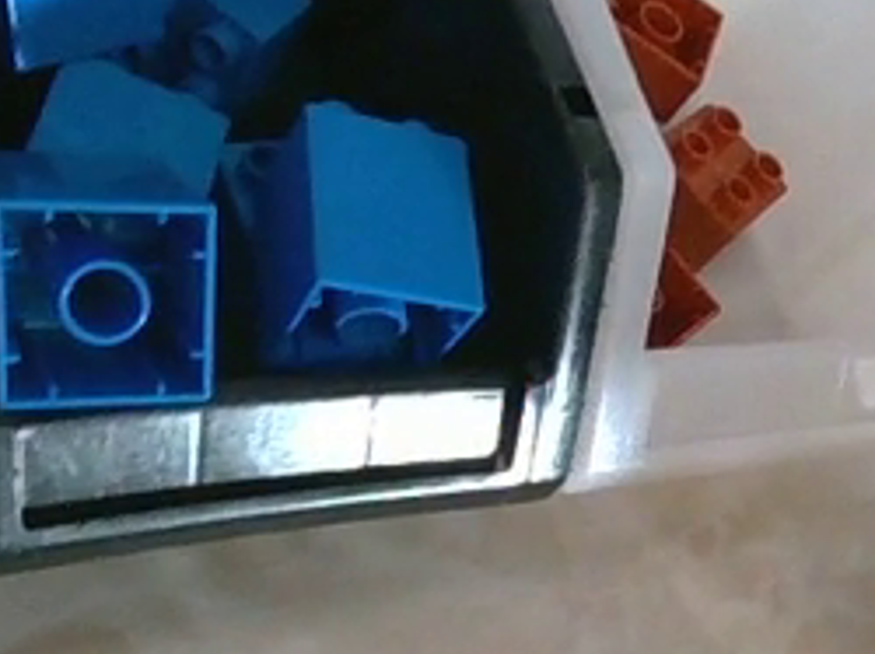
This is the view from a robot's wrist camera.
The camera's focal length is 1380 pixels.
<question>Edge to edge, how wide is the blue lego at pixel (358, 215)?</question>
<answer>Just about 4.0cm.</answer>
<question>What distance separates the blue lego at pixel (358, 215) from the camera?</question>
<answer>24.2cm, roughly.</answer>
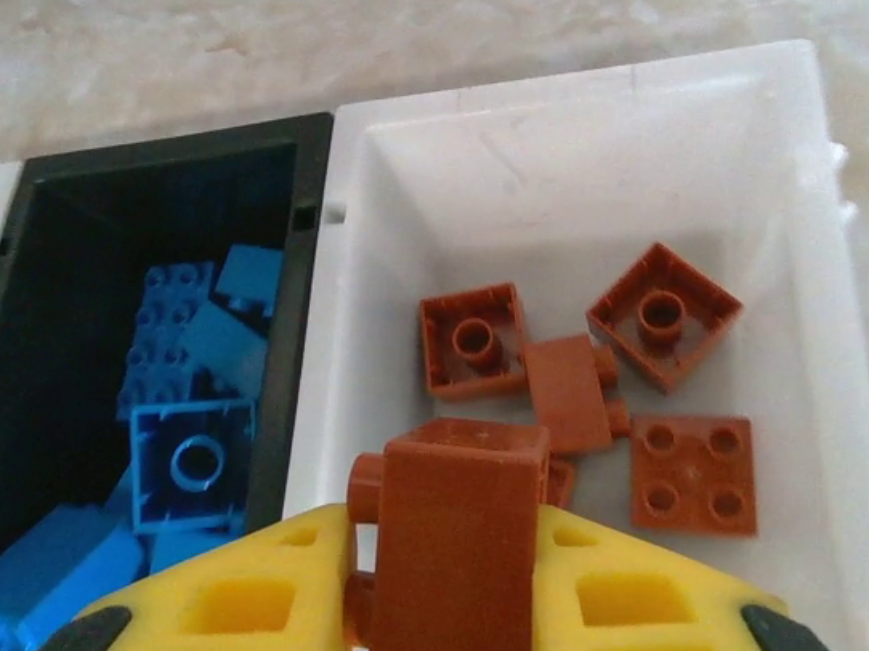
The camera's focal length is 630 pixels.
<question>Edge to edge, how wide is the orange-brown lego at pixel (693, 477)?</question>
<answer>Just about 3.1cm.</answer>
<question>What distance separates the orange-brown lego at pixel (693, 477) from the camera?</question>
<answer>16.9cm, roughly.</answer>
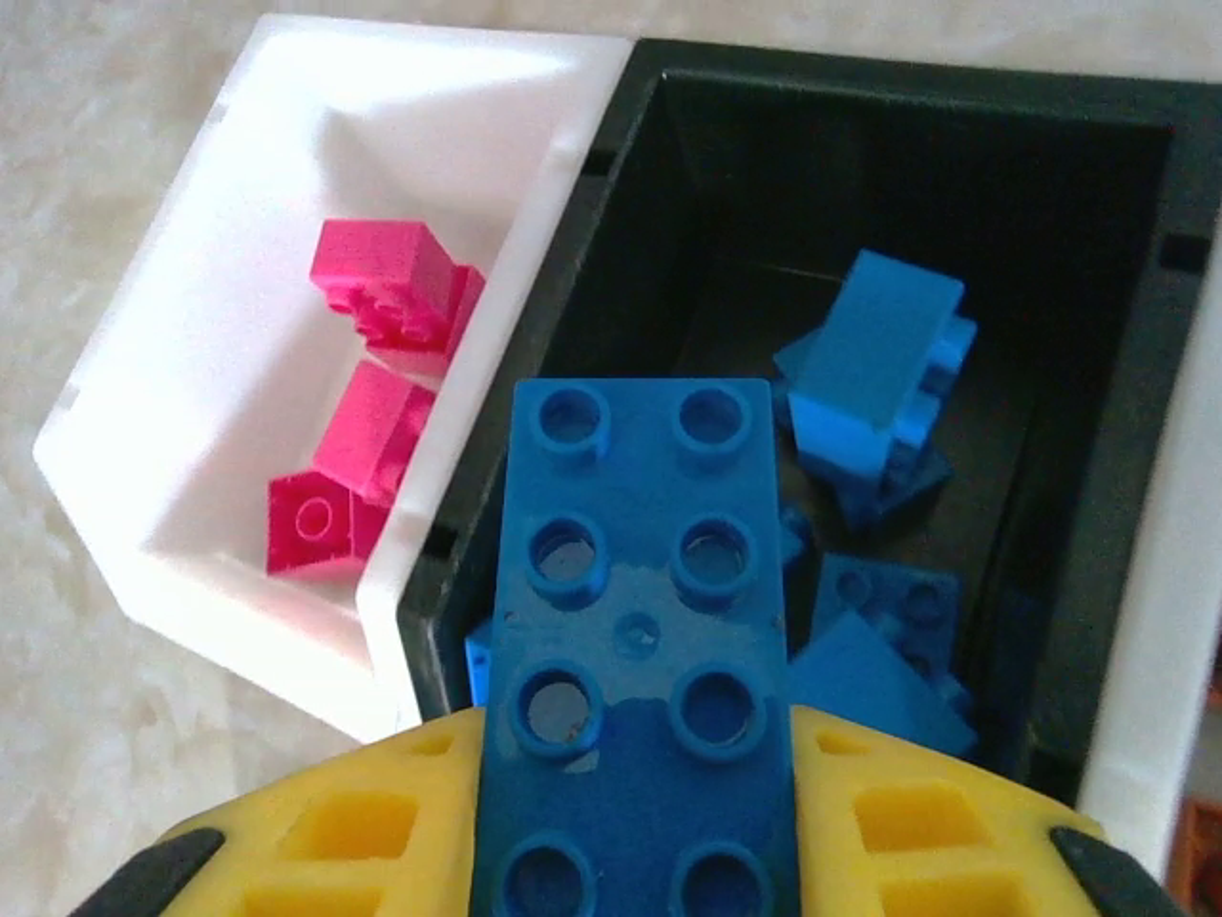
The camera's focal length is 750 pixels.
<question>What distance separates the blue lego at pixel (638, 765) from the camera?</question>
<answer>7.2cm, roughly.</answer>
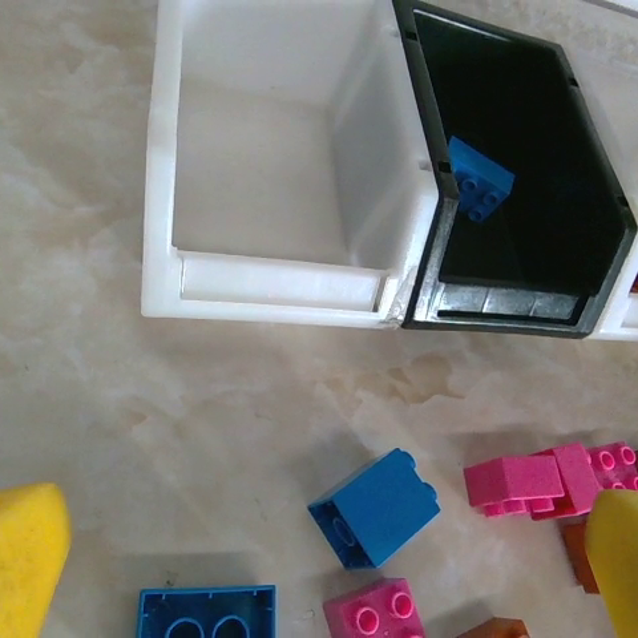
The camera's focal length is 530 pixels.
<question>What distance separates the blue brick at pixel (372, 515) from the camera?</question>
<answer>20.7cm, roughly.</answer>
